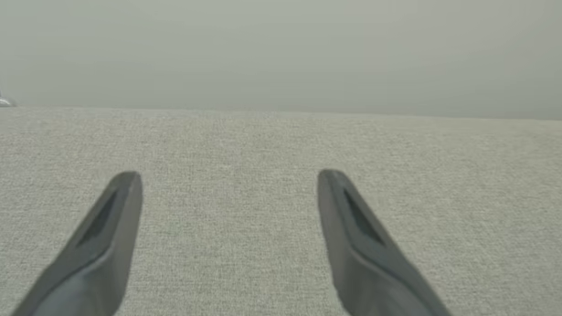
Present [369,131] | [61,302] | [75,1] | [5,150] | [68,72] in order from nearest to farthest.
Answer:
[61,302] → [5,150] → [369,131] → [75,1] → [68,72]

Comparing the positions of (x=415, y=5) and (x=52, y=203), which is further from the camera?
(x=415, y=5)

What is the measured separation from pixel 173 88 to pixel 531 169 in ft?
1.590

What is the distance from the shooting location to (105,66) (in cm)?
65.4

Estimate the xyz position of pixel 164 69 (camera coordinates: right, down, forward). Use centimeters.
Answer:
(-17.9, -13.7, 66.9)

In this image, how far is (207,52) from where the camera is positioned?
2.164 feet

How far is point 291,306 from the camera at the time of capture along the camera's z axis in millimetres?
253

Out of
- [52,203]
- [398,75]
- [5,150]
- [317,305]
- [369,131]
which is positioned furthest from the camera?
[398,75]

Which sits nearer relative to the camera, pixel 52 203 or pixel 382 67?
pixel 52 203

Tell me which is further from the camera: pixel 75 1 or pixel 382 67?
pixel 382 67

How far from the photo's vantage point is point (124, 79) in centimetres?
67.0

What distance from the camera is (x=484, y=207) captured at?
352mm

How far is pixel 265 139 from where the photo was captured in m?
0.409

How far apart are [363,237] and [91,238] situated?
51mm

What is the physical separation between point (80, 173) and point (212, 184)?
0.104m

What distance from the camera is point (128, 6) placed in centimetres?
60.7

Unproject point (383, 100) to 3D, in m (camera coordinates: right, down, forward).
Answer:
(0.159, -0.092, 0.740)

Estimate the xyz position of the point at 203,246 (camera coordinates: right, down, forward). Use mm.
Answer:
(-50, 56, 280)

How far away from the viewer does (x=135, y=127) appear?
40.6cm

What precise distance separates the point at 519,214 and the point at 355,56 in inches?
15.60

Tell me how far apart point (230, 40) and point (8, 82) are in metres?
0.362

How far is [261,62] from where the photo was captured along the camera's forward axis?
680 millimetres

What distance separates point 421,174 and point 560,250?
0.344 feet
